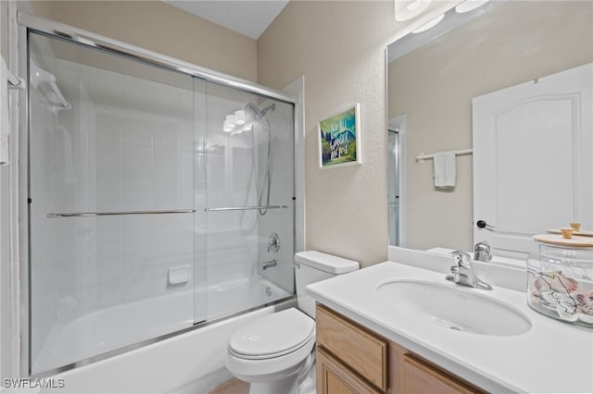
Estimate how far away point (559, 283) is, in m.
0.665
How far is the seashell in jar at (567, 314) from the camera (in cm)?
61.8
